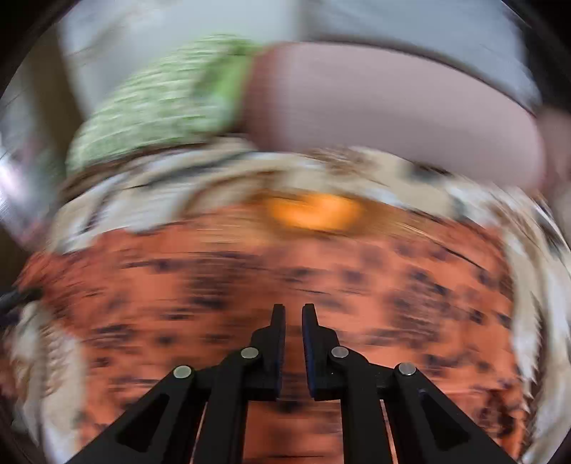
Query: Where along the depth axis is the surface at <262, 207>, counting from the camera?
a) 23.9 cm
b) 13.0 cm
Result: a) 23.9 cm
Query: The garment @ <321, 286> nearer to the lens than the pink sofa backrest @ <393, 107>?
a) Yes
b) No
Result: a) Yes
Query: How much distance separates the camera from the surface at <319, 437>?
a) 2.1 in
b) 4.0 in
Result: b) 4.0 in
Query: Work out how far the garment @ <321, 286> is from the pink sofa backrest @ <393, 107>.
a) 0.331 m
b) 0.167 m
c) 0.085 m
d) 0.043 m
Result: a) 0.331 m
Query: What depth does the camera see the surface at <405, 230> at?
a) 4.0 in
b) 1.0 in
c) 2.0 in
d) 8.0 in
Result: d) 8.0 in
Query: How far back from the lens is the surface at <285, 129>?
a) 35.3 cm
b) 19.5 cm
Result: a) 35.3 cm
